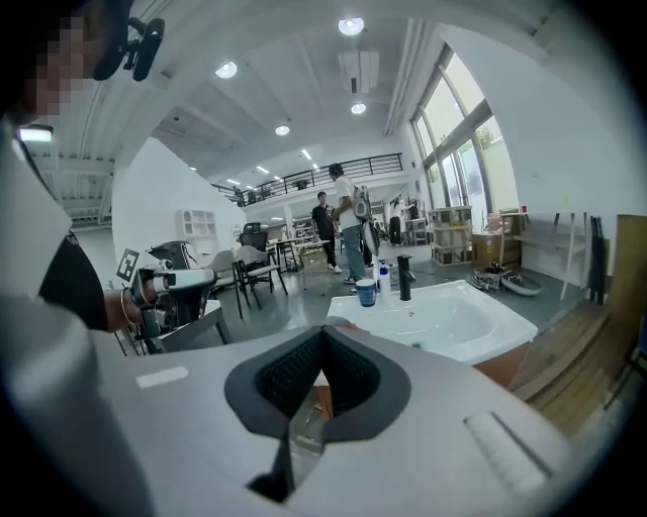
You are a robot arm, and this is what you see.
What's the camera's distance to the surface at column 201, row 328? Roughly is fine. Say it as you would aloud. sixty-five centimetres
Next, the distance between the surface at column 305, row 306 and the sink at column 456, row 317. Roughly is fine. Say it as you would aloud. one hundred forty-six centimetres
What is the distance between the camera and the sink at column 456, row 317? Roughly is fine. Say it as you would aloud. forty-one centimetres
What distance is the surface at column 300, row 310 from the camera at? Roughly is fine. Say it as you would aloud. one hundred fifty-seven centimetres
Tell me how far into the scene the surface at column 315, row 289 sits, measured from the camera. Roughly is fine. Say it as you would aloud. two hundred fifteen centimetres
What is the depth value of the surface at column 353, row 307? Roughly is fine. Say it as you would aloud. fifty-eight centimetres
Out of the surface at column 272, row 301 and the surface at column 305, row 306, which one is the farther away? the surface at column 272, row 301
